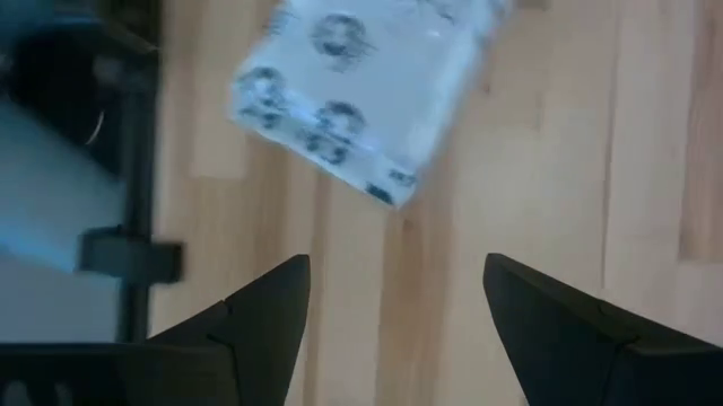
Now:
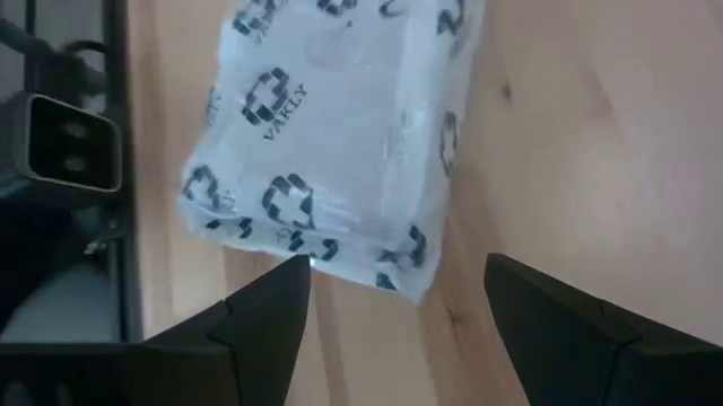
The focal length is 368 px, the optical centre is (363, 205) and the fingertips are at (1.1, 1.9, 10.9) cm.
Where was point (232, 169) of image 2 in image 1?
[296, 80]
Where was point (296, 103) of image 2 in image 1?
[367, 53]
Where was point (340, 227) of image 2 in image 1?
[369, 146]
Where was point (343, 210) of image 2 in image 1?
[380, 139]
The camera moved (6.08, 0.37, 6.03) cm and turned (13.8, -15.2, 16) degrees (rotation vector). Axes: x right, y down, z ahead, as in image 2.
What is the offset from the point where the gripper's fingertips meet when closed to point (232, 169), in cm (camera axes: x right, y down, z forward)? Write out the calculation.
Same point in image 1: (296, 80)
Lens distortion: small
Without the rotation = (296, 80) rotated by (-13.8, 15.2, -16) degrees = (377, 182)
Disparity in x = 377 - 232 = 145 px
Pixels from centre = 377 - 363 = 14 px
Depth = (focal length * move right - pixels from centre * move ahead) / disparity = (368 * 6.08 - 14 * 6.03) / 145 = (2237.44 - 84.42) / 145 = 2153.02 / 145 = 14.8 cm
Right of the camera = (x - centre x) * depth / focal length = (232 - 363) * 14.8 / 368 = -5.3 cm
Down from the camera = (y - centre y) * depth / focal length = (169 - 205) * 14.8 / 368 = -1.4 cm
Offset = (right, down, depth) - fingertips = (-5.3, -1.4, 14.8) - (1.1, 1.9, 10.9) = (-6.4, -3.3, 3.9) cm
Between the fingers? no
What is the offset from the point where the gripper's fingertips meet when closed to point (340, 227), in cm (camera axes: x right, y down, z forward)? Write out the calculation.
Same point in image 1: (369, 146)
Lens distortion: small
Without the rotation = (369, 146) rotated by (-13.8, 15.2, -16) degrees = (463, 221)
Disparity in x = 463 - 340 = 123 px
Pixels from centre = 463 - 363 = 100 px
Depth = (focal length * move right - pixels from centre * move ahead) / disparity = (368 * 6.08 - 100 * 6.03) / 123 = (2237.44 - 603) / 123 = 1634.44 / 123 = 13.3 cm
Right of the camera = (x - centre x) * depth / focal length = (340 - 363) * 13.3 / 368 = -0.8 cm
Down from the camera = (y - centre y) * depth / focal length = (227 - 205) * 13.3 / 368 = 0.8 cm
Offset = (right, down, depth) - fingertips = (-0.8, 0.8, 13.3) - (1.1, 1.9, 10.9) = (-1.9, -1.1, 2.4) cm
Between the fingers? no
